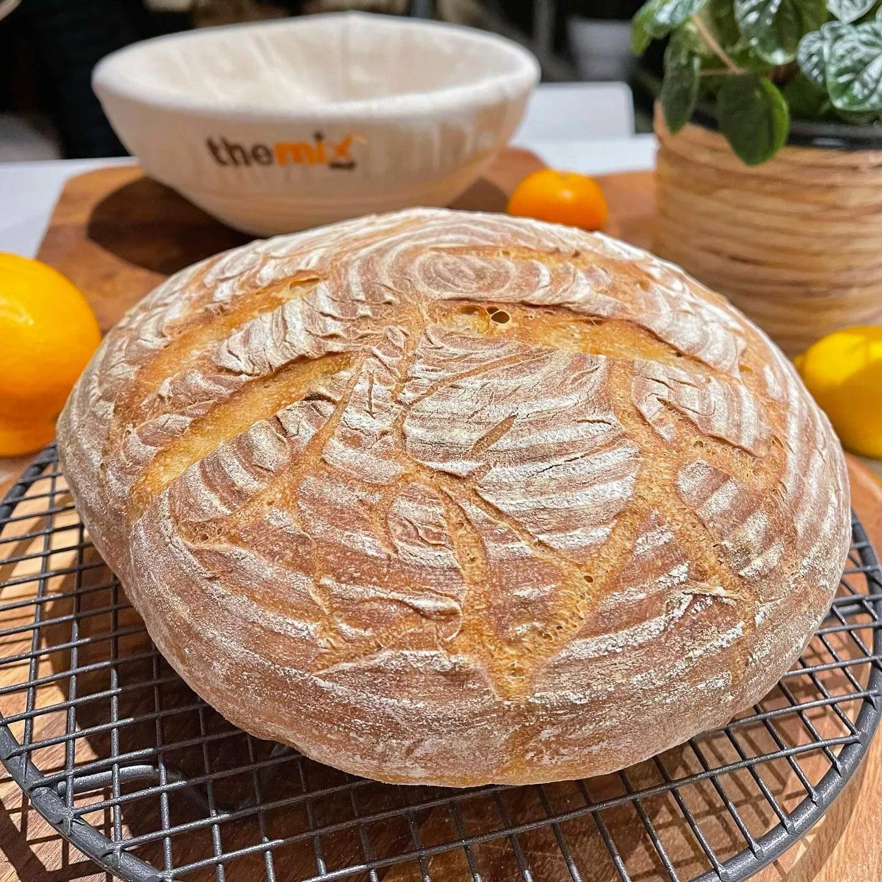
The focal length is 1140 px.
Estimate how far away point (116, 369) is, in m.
0.431
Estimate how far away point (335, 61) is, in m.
0.723
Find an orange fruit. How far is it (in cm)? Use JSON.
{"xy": [560, 199], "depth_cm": 63.8}
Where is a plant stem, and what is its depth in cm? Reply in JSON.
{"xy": [715, 45], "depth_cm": 51.7}
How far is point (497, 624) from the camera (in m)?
0.369
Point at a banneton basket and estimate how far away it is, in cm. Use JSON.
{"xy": [318, 114], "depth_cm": 57.3}
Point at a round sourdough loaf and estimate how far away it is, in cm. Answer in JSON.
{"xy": [460, 495], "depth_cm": 38.1}
